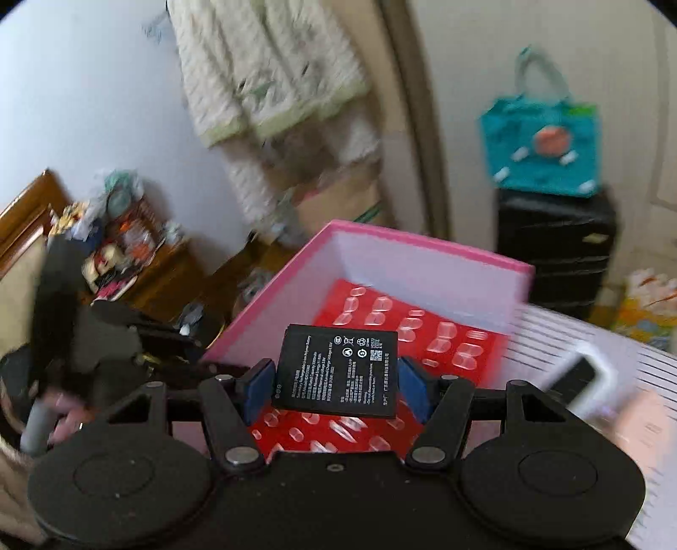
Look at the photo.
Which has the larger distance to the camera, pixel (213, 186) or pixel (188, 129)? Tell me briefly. Depth comparison of pixel (213, 186) and pixel (188, 129): the farther is pixel (213, 186).
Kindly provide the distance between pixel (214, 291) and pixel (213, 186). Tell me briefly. The actual distance between pixel (214, 291) and pixel (213, 186) is close to 549 mm.
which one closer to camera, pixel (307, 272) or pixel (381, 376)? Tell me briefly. The nearer to the camera, of pixel (307, 272) and pixel (381, 376), is pixel (381, 376).
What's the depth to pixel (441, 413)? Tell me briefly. Pixel (441, 413) lies at roughly 73 mm from the camera.
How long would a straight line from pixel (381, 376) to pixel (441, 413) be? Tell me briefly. Going straight from pixel (381, 376) to pixel (441, 413) covers 60 mm.
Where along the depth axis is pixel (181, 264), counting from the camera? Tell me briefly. From where the picture was taken, pixel (181, 264) is about 1058 mm away.
